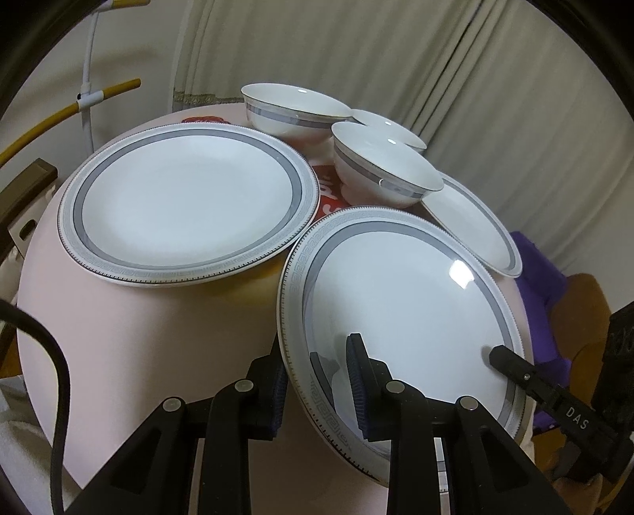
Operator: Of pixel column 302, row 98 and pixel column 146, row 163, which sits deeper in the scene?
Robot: pixel column 302, row 98
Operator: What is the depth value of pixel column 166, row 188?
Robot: 178 mm
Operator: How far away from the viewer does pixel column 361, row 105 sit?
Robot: 1002 mm
